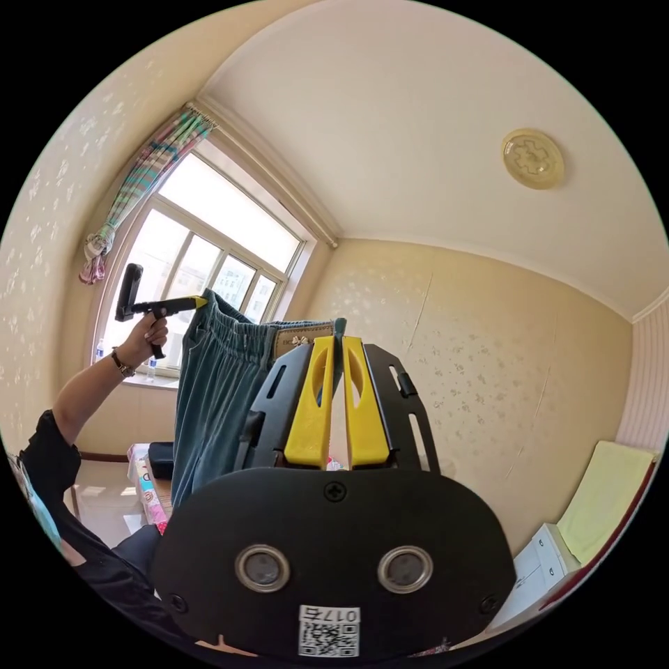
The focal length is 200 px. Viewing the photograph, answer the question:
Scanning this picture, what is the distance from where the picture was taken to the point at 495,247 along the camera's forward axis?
147.1 centimetres

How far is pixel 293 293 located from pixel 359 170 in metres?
1.477

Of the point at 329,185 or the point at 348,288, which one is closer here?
the point at 329,185

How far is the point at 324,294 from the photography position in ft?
7.923

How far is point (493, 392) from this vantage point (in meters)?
1.360

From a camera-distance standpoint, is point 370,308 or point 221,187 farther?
point 370,308

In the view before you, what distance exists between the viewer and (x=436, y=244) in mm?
1887

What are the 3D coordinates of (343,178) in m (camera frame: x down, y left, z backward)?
(-1.492, -0.074, -1.425)

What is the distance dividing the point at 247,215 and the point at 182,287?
3.079 feet

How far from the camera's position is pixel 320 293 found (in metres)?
2.446

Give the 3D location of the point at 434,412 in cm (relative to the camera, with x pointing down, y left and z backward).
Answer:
(63.2, -89.0, -156.2)

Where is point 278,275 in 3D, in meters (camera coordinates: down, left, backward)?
(-0.769, 0.658, -2.151)

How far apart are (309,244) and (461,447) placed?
2770 mm

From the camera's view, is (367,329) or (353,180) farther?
(367,329)

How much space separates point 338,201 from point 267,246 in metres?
0.912

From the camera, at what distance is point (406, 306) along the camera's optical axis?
6.292 feet

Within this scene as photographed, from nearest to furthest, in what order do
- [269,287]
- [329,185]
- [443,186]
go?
[443,186] < [329,185] < [269,287]

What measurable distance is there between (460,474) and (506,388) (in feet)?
2.849

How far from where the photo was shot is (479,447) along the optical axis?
4.236ft

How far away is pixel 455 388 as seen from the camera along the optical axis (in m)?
1.533

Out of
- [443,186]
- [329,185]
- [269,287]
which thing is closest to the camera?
[443,186]

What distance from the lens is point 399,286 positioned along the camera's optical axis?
199.7 cm

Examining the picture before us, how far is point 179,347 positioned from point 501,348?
2916 millimetres
